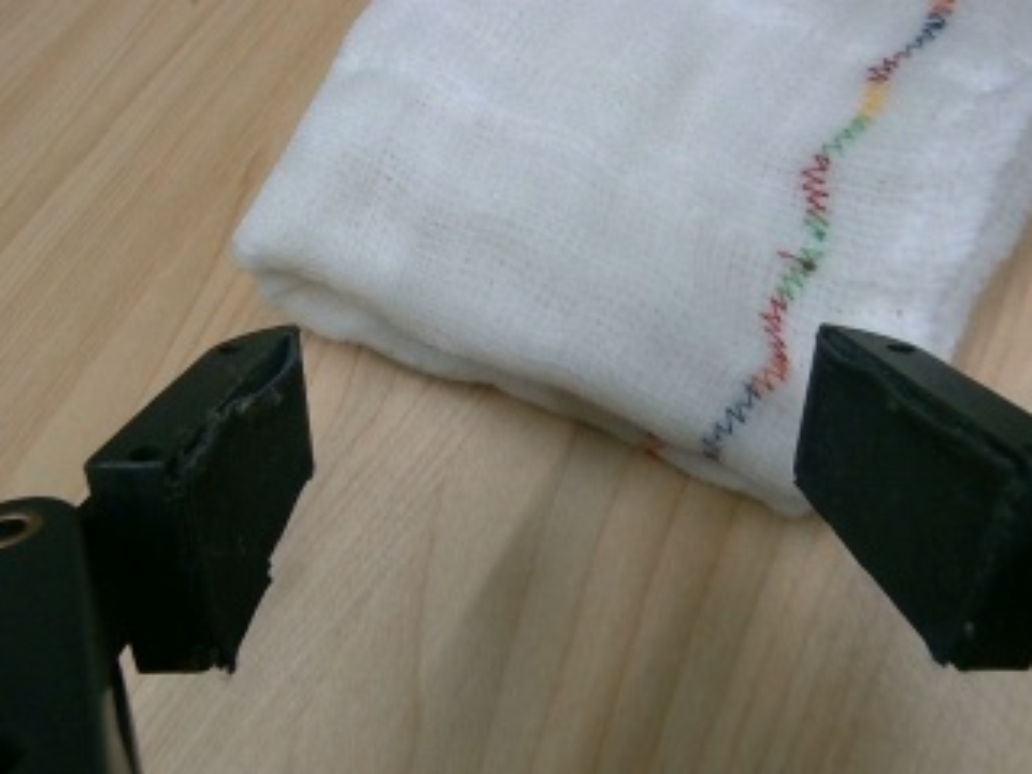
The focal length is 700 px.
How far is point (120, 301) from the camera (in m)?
0.178
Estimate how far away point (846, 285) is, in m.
0.120
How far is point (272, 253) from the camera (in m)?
0.144
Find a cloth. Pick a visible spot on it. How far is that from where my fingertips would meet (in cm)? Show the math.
Where the fingertips would meet: pixel (570, 427), depth ≈ 11.2 cm
Cloth: pixel (598, 188), depth ≈ 13.0 cm
Forward = object depth - fingertip depth = 13.0 - 11.2 = 1.8 cm
Right of the fingertips ≈ 0.7 cm
Down from the fingertips ≈ -4.3 cm
Straight-line distance = √(forward² + right² + down²) = √(1.8² + 0.7² + (-4.3)²) = 4.7 cm
